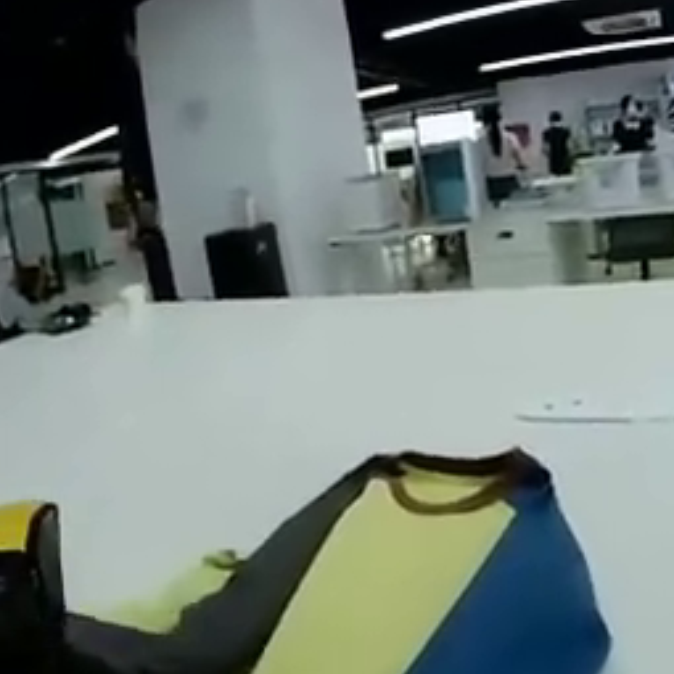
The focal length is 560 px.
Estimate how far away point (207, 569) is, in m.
0.40
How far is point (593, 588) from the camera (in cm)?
30.1
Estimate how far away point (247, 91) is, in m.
3.03
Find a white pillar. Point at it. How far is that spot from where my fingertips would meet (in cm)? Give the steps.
Where the fingertips would meet: pixel (423, 497), depth ≈ 12.8 cm
White pillar: pixel (247, 67), depth ≈ 300.6 cm
Ahead = object depth − fingertip depth = 300.6 − 12.8 = 287.8 cm
Right of the fingertips ≈ -75.5 cm
Down from the fingertips ≈ -121.2 cm
Distance = √(ahead² + right² + down²) = √(287.8² + (-75.5)² + (-121.2)²) = 321.3 cm
